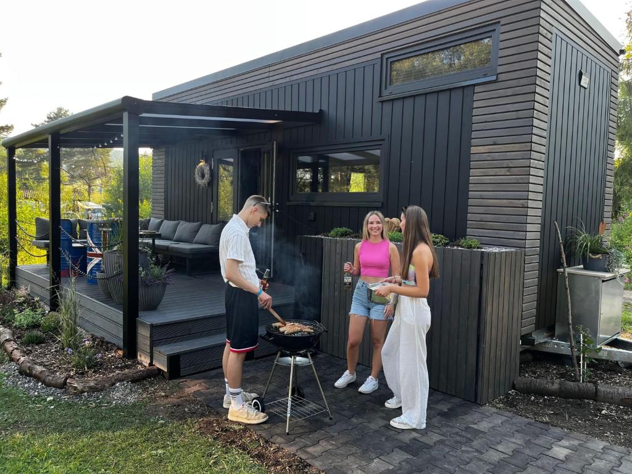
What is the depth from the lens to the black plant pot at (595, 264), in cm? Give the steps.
Opposite edges: (582, 262), (609, 262)
True size across the line of sight ≈ 29.3 cm
Apparent size = 609 - 582 = 27 px
Focal length ≈ 460 px
Depth = focal length * true size / apparent size = 460 * 29.3 / 27 = 499.2 cm
